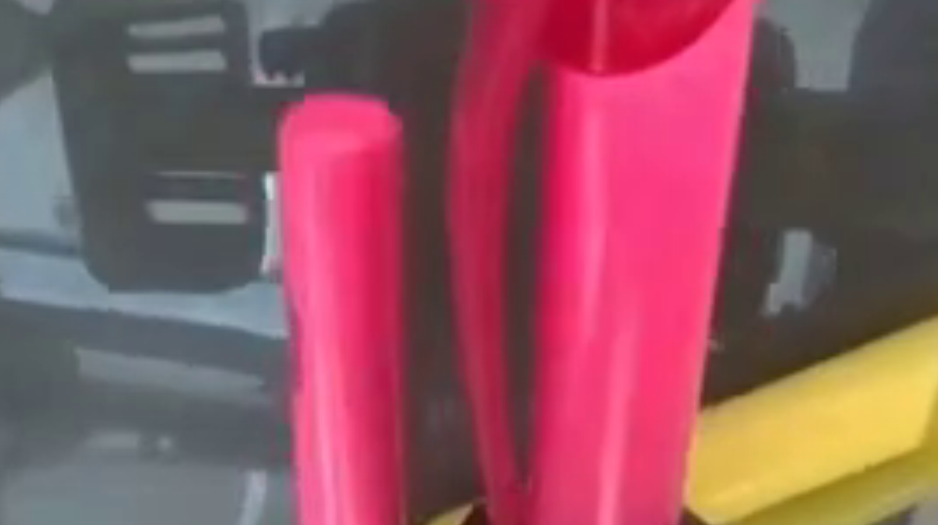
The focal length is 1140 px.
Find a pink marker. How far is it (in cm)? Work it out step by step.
Position in the image: (337, 131)
Opposite edges: (292, 390), (400, 390)
Span in the image = 400 - 292 = 108 px
Real span: about 1.0 cm
Distance from the camera = focal length * real span / span in the image = 1140 * 1.0 / 108 = 10.6 cm
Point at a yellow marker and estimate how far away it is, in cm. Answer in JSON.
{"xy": [848, 439], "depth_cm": 11.1}
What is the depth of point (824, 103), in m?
0.110
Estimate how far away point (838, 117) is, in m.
0.110
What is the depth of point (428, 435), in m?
0.126
